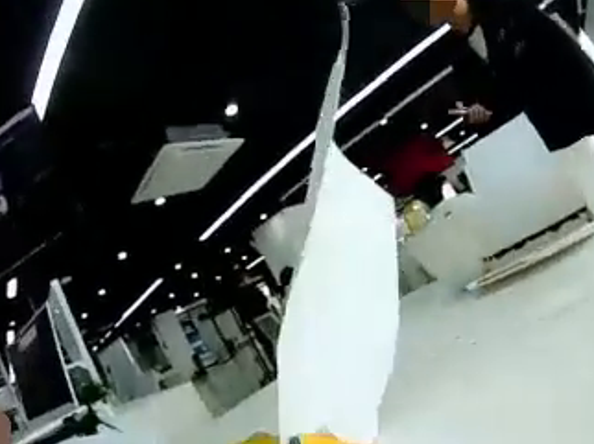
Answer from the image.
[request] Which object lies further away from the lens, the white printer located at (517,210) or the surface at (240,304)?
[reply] The surface at (240,304) is further.
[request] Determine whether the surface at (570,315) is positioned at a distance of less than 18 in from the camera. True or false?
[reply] True.
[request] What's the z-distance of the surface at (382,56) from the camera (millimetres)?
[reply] Somewhere near 3873 mm.
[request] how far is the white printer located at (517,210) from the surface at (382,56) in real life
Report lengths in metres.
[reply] About 3.731 m, straight-line.
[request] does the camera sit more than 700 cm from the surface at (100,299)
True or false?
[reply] False.
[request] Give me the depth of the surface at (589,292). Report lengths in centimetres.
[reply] Looks like 33.1 cm.
